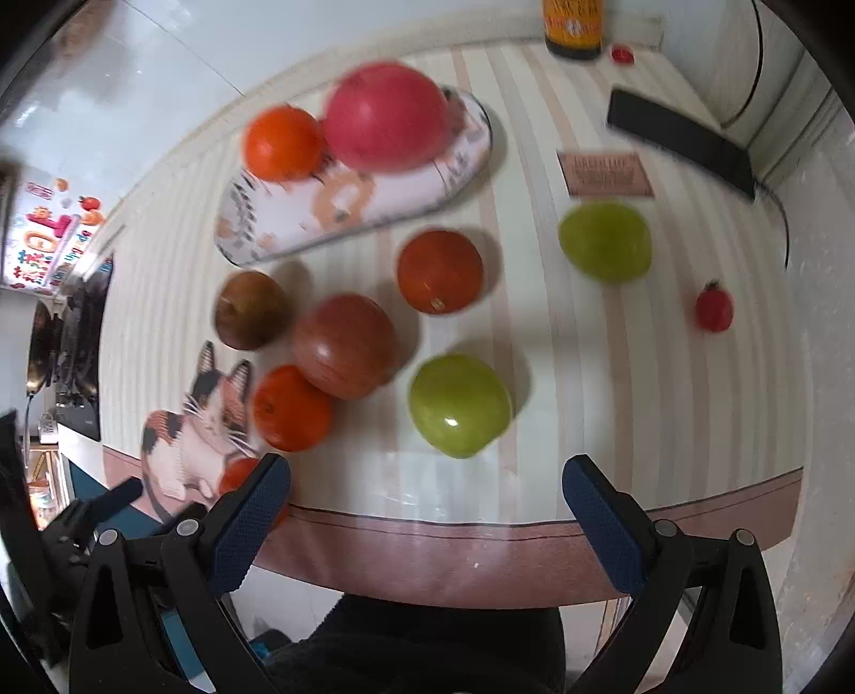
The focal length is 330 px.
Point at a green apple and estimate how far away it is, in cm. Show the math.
Pixel: (458, 399)
Opposite edges: (427, 361), (488, 443)
Size in the image = √((488 - 427)² + (443 - 361)²) = 102 px
Actual size ≈ 5.5 cm
Distance = focal length × actual size / size in the image = 330 × 5.5 / 102 = 17.8 cm
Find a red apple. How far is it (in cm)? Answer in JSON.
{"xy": [387, 121], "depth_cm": 17.5}
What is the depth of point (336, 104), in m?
0.175
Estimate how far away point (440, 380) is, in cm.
17.2
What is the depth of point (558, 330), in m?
0.203
